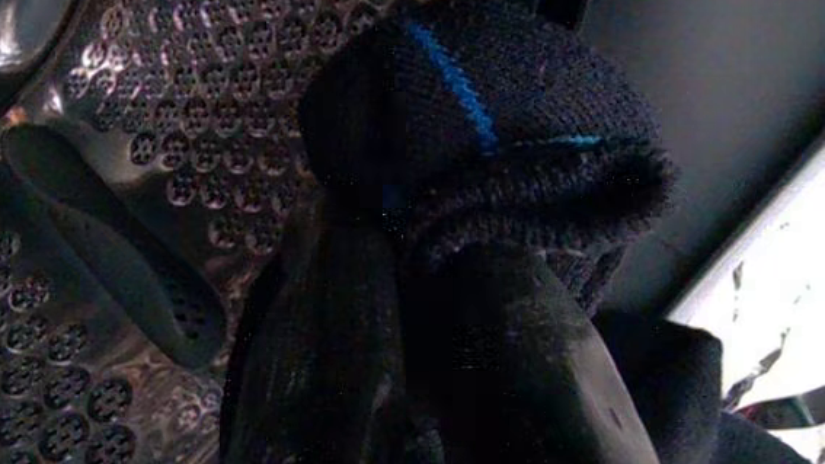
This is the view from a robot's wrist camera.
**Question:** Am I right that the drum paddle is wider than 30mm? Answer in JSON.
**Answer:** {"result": true}

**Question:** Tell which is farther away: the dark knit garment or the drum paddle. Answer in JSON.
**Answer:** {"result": "drum paddle"}

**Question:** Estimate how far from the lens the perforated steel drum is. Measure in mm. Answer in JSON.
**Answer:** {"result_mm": 404}

